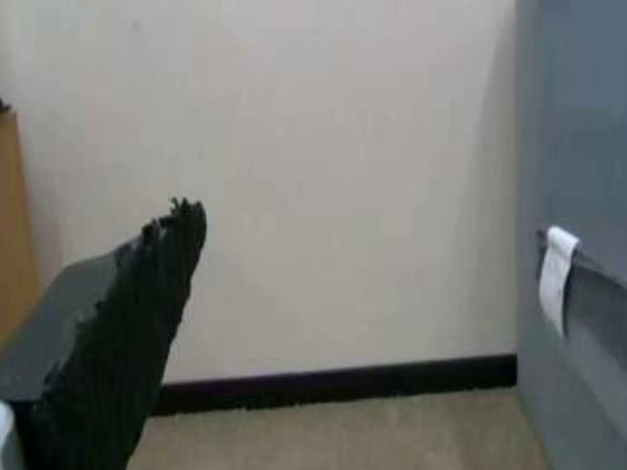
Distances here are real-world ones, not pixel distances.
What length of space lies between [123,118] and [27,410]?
987 millimetres

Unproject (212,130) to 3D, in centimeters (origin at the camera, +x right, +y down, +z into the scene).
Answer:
(-17.6, -13.9, 99.5)

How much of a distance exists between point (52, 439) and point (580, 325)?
2.016ft

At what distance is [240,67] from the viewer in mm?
977

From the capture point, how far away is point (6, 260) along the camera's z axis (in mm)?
893

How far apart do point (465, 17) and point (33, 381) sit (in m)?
0.959

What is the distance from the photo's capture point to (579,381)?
61.9cm

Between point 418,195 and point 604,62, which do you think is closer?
point 604,62

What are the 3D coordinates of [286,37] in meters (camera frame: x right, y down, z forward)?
(-0.045, -0.260, 0.965)

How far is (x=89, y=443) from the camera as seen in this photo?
0.083 metres

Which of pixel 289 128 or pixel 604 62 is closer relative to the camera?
pixel 604 62

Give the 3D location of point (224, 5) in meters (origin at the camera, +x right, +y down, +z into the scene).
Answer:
(-0.151, -0.299, 0.966)

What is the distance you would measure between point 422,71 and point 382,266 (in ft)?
0.911

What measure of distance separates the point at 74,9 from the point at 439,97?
64.1 centimetres

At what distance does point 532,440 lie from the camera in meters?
0.876

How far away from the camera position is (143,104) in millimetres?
997

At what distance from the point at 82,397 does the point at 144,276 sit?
0.83 inches

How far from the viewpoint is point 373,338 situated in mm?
1026

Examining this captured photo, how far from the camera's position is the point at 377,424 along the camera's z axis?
961 millimetres

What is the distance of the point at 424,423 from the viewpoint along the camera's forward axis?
95.2 cm
